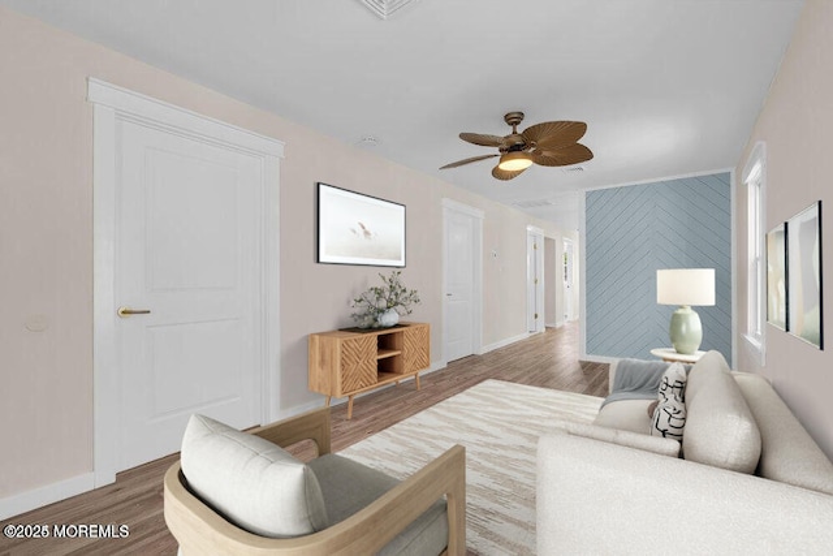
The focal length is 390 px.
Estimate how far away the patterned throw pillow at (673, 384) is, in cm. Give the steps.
Edge pixels: (674, 362), (674, 399)
Actual size ≈ 17.6 cm
Apparent size = 399 − 362 = 37 px
Distance from the camera = focal length × actual size ÷ apparent size = 390 × 17.6 ÷ 37 = 185.5 cm
